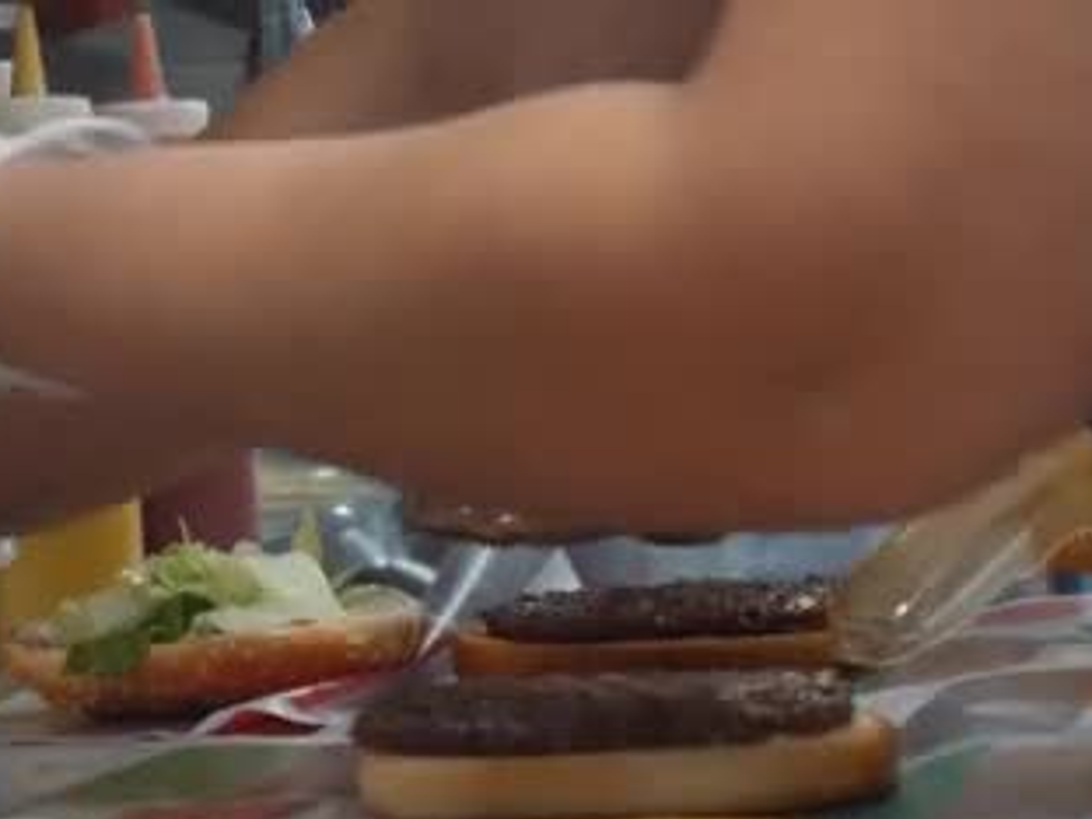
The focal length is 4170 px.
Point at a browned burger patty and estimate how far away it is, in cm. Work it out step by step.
Position in the image: (603, 712)
Endpoints: (355, 726), (852, 701)
Size in the image = sqrt((852 - 355)^2 + (726 - 701)^2) = 498 px
Physical size ≈ 10.3 cm
Depth = focal length * physical size / size in the image = 4170 * 10.3 / 498 = 86.2 cm
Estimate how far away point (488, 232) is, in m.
0.697
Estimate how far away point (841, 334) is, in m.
0.694
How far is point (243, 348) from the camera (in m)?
0.727
